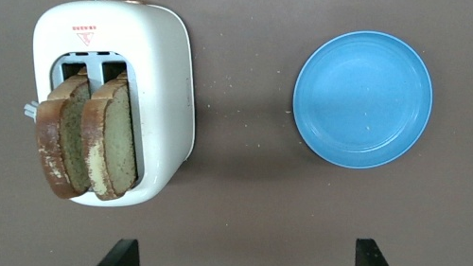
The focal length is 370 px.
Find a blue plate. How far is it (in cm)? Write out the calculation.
Position in the image: (364, 90)
Opposite edges: (293, 99), (431, 99)
Size in the image = 431 − 293 = 138 px
Physical size ≈ 19.8 cm
Distance from the camera = focal length × physical size ÷ size in the image = 370 × 19.8 ÷ 138 = 53.1 cm
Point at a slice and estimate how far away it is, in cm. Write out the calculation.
Position in the image: (59, 114)
Opposite edges: (62, 82), (62, 198)
Size in the image = 198 − 82 = 116 px
Physical size ≈ 11.0 cm
Distance from the camera = focal length × physical size ÷ size in the image = 370 × 11.0 ÷ 116 = 35.1 cm
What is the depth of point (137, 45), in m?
0.367
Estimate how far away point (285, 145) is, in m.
0.558
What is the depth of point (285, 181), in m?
0.570
